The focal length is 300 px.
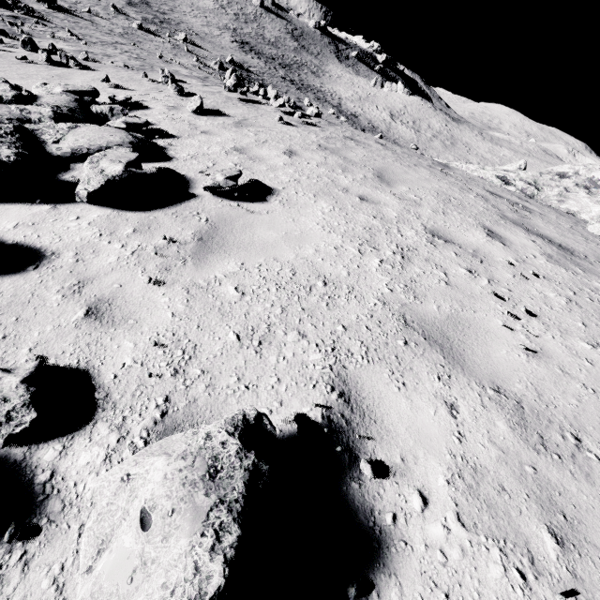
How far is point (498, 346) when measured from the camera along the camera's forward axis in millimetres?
2695

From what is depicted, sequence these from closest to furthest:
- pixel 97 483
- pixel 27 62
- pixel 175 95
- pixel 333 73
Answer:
pixel 97 483
pixel 175 95
pixel 27 62
pixel 333 73

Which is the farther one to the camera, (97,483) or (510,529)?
(510,529)

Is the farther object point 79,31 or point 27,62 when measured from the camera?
point 79,31

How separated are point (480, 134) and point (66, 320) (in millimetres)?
88218

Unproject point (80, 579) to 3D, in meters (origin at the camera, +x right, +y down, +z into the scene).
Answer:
(-0.89, 1.13, 1.21)

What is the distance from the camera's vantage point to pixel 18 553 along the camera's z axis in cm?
136

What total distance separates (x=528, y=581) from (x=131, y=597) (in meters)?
1.77

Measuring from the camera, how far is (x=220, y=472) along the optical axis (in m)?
1.36

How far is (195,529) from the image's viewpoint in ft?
3.84

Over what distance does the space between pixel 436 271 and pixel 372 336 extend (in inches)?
59.8

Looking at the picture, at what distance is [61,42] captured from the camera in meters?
15.8

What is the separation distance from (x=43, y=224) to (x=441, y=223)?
518 cm

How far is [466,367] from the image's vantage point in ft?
8.07

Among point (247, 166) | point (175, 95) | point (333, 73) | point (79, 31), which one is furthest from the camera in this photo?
point (333, 73)

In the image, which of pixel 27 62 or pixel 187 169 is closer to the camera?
pixel 187 169

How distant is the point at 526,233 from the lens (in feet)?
16.5

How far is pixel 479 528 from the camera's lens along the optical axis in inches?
62.9

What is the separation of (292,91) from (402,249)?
53.5 m

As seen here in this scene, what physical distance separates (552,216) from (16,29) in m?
24.5

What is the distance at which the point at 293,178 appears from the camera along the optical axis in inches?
207

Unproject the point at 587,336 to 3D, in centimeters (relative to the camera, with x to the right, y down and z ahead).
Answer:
(285, 36, 298)

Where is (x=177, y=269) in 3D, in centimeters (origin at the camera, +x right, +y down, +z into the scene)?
(-120, -30, 294)
